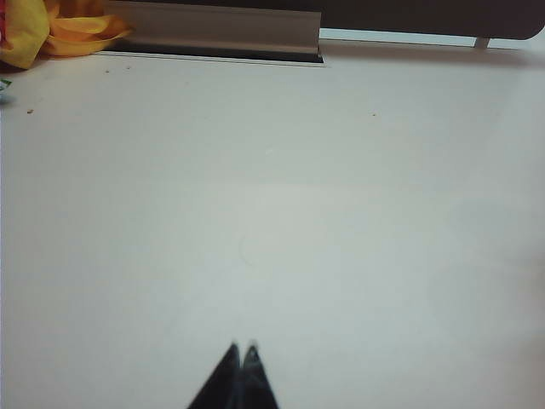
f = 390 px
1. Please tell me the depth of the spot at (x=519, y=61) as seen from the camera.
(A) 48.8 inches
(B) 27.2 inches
(B) 27.2 inches
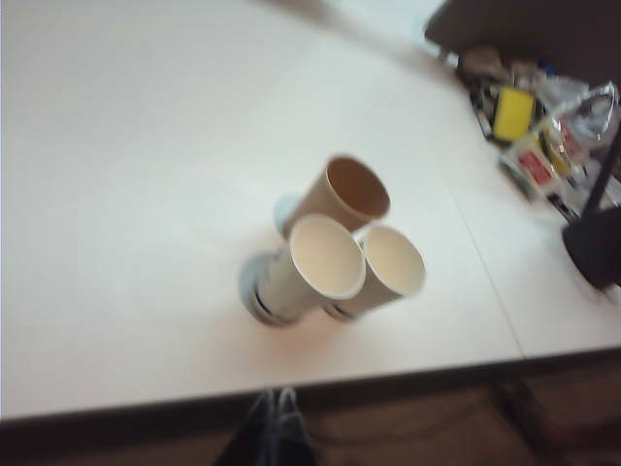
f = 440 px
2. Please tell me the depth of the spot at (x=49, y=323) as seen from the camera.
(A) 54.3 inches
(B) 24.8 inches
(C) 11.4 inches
(C) 11.4 inches
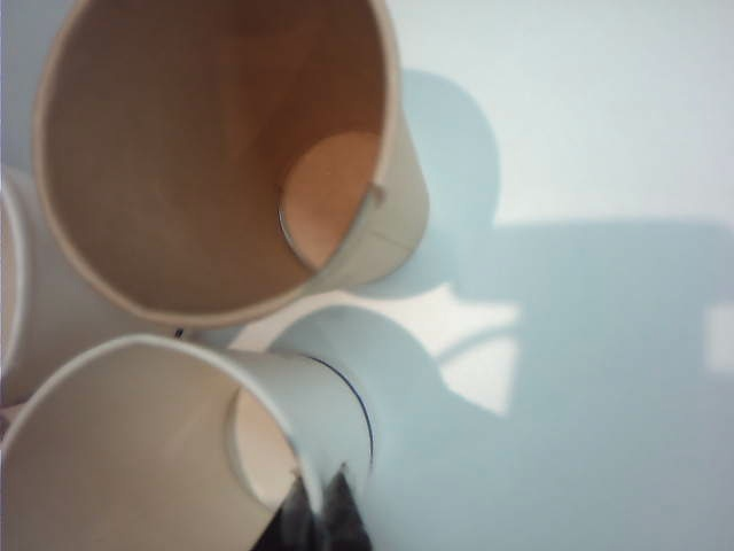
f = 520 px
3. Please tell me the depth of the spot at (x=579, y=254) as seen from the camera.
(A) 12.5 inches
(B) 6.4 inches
(B) 6.4 inches
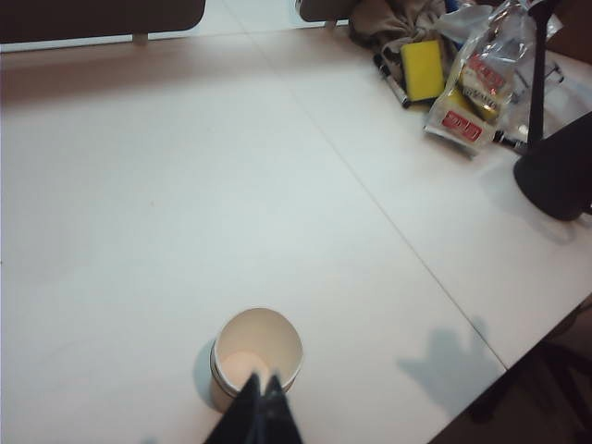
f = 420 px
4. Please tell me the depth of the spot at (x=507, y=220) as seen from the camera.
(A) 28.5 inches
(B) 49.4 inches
(A) 28.5 inches
